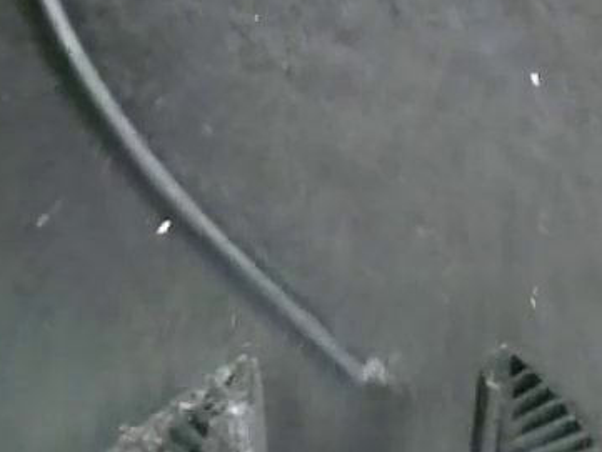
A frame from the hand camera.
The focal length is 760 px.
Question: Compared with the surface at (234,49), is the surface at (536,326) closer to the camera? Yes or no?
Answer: No.

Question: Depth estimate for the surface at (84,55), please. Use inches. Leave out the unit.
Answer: 4.8

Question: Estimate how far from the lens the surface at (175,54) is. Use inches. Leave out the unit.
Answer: 4.9

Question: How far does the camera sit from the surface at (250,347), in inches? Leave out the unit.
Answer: 5.4

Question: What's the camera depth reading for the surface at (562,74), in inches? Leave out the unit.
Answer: 5.4

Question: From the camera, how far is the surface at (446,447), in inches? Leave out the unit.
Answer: 5.8

